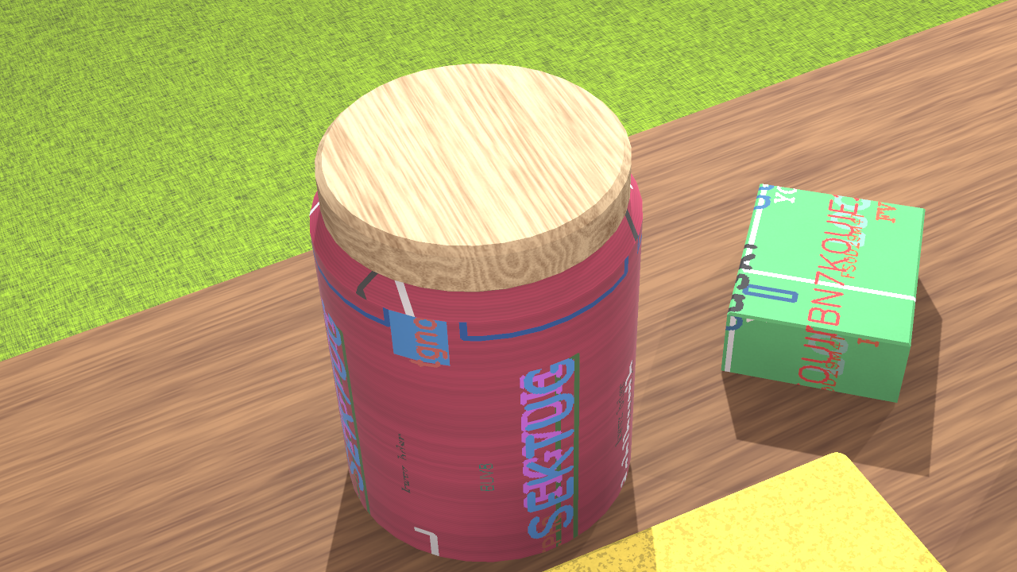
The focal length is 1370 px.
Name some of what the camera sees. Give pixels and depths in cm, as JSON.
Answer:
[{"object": "jar", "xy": [481, 306], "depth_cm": 33.6}]

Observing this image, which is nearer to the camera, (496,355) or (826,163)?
(496,355)

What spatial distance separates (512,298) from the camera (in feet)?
1.11

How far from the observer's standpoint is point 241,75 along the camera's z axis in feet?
7.22

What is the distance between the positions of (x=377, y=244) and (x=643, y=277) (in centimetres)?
18.6

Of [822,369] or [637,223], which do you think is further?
[822,369]

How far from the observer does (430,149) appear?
355 mm

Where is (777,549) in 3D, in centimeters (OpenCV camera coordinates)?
(7.1, 7.0, 36.3)

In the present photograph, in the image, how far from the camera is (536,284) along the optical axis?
338mm

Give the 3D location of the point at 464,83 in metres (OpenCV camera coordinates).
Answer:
(-0.012, -0.056, 0.377)

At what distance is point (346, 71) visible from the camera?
86.77 inches

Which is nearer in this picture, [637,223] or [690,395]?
[637,223]

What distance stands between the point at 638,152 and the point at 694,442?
0.15m

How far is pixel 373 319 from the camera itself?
0.35 m

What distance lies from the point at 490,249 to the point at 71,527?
0.598 ft

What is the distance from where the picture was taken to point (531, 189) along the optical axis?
0.34 meters

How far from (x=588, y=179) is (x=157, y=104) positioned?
1.91 m

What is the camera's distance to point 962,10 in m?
2.29
